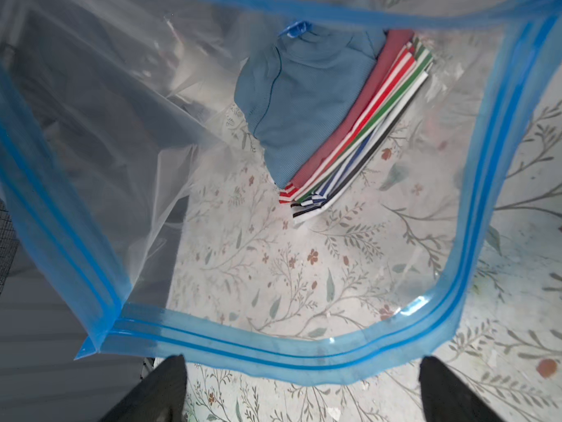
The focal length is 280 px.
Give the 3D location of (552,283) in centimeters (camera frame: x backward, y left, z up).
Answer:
(-14.8, -15.9, -3.9)

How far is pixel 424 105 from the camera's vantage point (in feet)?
0.776

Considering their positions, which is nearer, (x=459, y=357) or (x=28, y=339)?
(x=459, y=357)

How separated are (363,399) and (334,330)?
2.27 inches

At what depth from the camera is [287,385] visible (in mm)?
299

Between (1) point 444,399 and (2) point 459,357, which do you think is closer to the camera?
(1) point 444,399

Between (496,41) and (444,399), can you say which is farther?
(496,41)

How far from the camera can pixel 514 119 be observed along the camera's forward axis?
0.180 metres

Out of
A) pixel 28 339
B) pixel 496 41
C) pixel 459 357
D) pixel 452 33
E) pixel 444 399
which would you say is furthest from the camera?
pixel 28 339

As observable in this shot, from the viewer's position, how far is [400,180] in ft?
0.788

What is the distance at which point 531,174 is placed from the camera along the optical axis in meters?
0.166

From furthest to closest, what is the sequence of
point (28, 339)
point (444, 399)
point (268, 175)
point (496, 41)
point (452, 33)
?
point (28, 339) → point (268, 175) → point (452, 33) → point (496, 41) → point (444, 399)

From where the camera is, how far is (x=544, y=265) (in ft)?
0.499

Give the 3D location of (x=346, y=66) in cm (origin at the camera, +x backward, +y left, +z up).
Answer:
(-26.0, -6.3, 12.7)

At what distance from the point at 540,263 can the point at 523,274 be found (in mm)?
11

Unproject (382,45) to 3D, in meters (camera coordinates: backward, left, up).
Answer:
(-0.247, -0.094, 0.140)

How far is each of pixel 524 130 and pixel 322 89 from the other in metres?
0.176

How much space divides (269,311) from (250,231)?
121mm

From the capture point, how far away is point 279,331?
32.8 centimetres

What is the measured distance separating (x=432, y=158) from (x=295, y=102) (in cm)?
15.9

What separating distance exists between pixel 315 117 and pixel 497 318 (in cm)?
21.8

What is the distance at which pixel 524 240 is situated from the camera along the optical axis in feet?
0.532

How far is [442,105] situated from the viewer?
0.224 m
